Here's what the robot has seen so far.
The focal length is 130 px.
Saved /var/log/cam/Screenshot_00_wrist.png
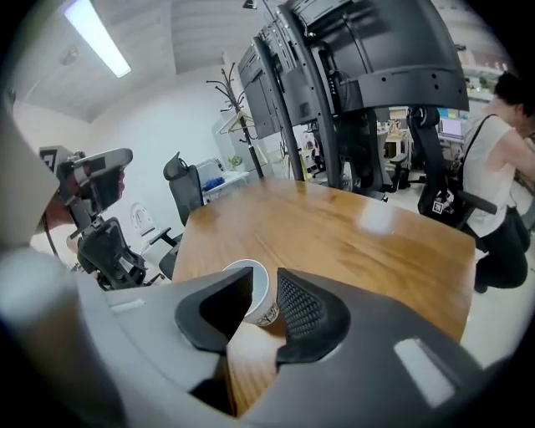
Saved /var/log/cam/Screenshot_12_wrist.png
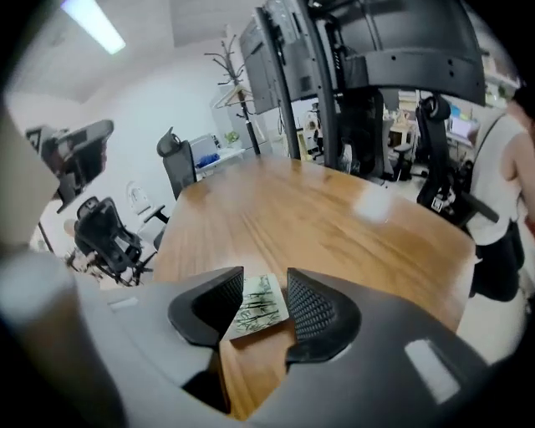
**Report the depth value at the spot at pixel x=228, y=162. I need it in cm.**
approximately 109.1 cm

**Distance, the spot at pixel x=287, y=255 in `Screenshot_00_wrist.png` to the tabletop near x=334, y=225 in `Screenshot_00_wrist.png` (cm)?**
approximately 12.9 cm

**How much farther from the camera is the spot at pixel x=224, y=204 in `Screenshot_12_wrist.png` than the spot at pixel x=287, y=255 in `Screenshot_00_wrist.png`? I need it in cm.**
13.0 cm

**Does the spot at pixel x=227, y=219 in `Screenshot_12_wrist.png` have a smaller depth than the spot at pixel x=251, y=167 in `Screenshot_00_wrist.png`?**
yep

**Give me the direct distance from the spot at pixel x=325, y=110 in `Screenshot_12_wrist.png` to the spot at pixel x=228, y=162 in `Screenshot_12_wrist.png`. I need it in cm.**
approximately 96.6 cm

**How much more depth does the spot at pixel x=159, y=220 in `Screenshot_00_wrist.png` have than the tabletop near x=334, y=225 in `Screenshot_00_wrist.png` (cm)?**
approximately 143.1 cm

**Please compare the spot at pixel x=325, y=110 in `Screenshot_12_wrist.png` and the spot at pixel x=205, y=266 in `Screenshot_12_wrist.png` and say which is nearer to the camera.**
the spot at pixel x=205, y=266 in `Screenshot_12_wrist.png`

